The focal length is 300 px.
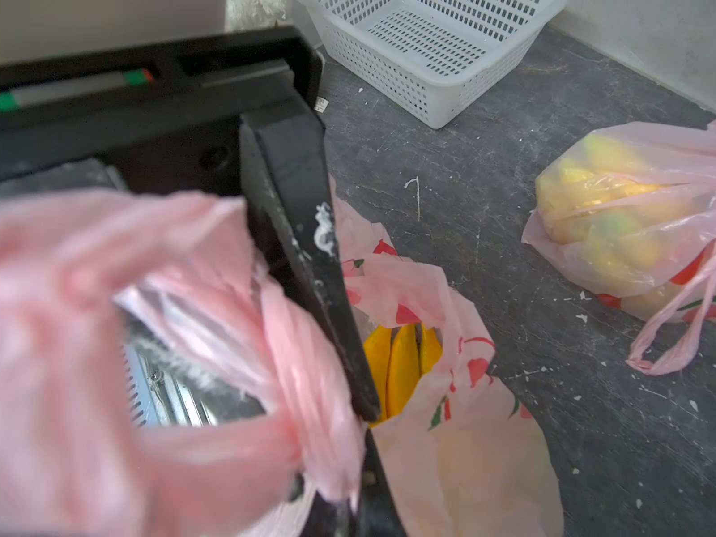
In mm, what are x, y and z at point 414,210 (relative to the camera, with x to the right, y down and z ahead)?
(75, -72, 404)

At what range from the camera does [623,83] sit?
446 millimetres

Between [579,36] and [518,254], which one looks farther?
[579,36]

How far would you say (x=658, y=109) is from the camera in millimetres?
420

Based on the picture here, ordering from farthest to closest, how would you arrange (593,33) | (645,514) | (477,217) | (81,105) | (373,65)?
(593,33) → (373,65) → (477,217) → (645,514) → (81,105)

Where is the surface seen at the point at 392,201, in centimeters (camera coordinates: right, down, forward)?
(4.7, -8.6, 41.4)

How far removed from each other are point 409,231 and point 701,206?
253 millimetres

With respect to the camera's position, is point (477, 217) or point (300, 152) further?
point (477, 217)

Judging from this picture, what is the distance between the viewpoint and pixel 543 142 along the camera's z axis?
422mm

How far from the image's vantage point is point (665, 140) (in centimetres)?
24.5

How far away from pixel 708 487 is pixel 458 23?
0.64m

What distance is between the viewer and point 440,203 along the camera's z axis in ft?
1.32

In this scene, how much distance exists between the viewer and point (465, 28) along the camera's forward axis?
514 mm

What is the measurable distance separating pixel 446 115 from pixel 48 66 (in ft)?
1.42

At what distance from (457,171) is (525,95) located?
0.563ft

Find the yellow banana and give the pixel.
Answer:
(401,368)

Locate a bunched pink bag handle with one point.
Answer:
[316,442]

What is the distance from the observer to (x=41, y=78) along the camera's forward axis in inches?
2.53

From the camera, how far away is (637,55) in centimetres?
46.4
